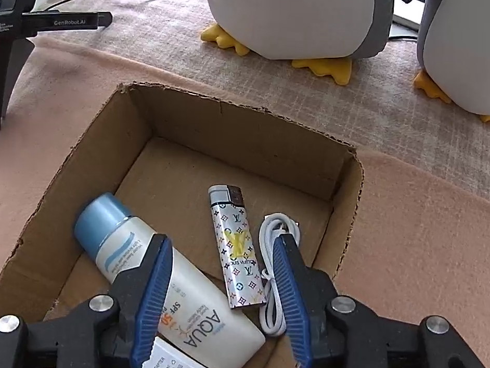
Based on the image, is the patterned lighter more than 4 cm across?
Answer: no
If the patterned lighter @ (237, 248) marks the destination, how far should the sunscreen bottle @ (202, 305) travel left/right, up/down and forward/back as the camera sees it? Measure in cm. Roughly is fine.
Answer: 2 cm to the right / 3 cm up / 2 cm forward
